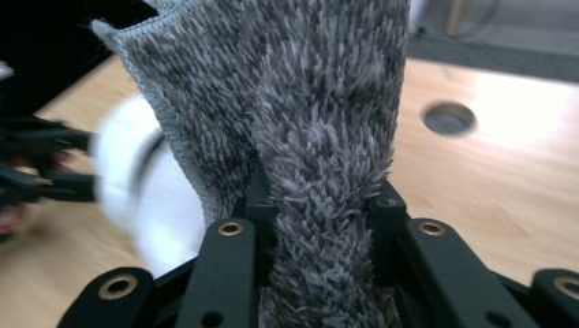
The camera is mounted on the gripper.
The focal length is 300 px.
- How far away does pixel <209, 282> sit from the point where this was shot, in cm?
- 5.5 centimeters
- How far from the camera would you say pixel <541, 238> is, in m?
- 0.219 meters
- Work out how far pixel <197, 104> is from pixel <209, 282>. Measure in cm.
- 6.0 centimeters
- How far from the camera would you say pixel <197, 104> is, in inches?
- 3.8 inches
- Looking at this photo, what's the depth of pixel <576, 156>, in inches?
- 9.9 inches
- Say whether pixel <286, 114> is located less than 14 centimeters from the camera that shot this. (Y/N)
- Y
